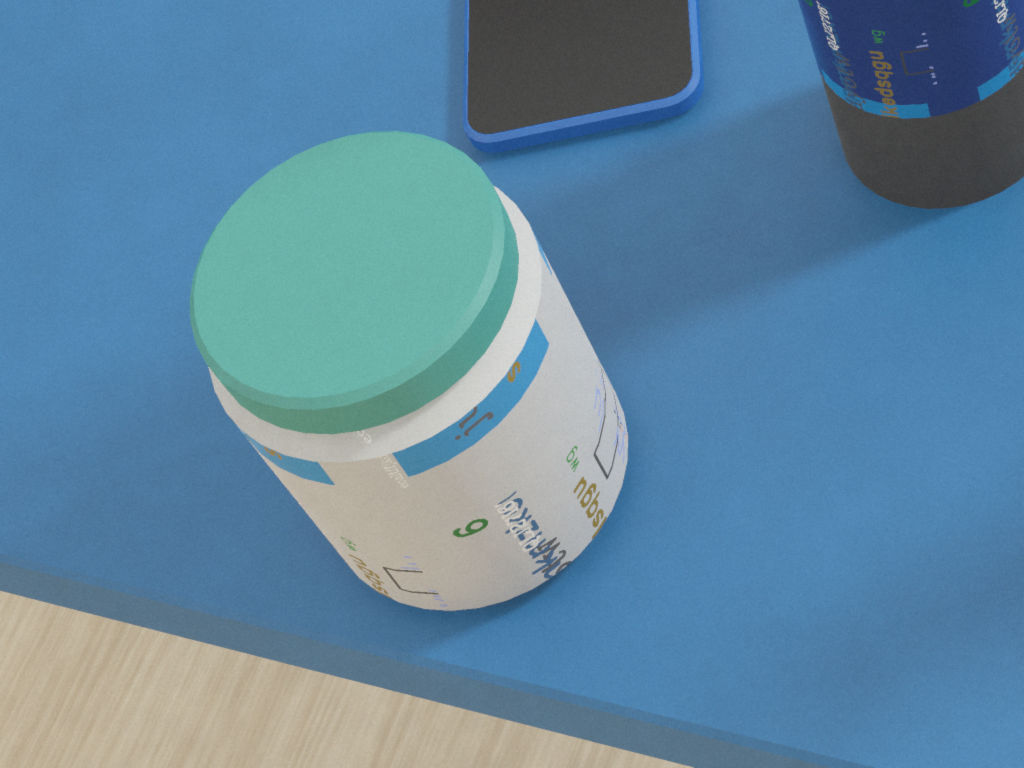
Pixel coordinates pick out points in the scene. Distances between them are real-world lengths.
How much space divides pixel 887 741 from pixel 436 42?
28.1 centimetres

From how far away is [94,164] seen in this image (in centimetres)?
70.1

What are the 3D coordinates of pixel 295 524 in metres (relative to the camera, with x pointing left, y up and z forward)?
(0.060, -0.039, 0.599)

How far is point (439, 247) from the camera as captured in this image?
49.8 cm

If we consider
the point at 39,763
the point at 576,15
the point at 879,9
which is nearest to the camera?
the point at 879,9

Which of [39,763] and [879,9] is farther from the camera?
[39,763]

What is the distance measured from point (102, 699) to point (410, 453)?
1227 mm

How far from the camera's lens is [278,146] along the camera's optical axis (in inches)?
26.74

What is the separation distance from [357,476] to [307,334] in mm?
36

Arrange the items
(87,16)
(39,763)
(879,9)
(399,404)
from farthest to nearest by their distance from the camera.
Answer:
(39,763)
(87,16)
(879,9)
(399,404)

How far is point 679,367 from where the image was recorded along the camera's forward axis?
58.7 cm

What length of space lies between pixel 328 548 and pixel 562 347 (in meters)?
0.108

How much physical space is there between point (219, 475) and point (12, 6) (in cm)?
23.0

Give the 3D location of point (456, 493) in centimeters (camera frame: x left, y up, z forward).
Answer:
(1.3, -2.6, 51.5)

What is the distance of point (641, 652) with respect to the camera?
545mm

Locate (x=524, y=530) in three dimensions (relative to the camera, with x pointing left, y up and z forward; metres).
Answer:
(-0.003, -0.037, 0.538)

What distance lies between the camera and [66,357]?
65.9 cm

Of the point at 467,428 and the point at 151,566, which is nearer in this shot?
the point at 467,428

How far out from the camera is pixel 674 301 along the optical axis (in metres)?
0.600

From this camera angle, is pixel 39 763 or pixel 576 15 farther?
pixel 39 763

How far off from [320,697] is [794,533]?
109.7cm

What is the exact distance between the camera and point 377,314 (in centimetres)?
49.3

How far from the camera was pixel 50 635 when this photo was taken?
171.5 cm
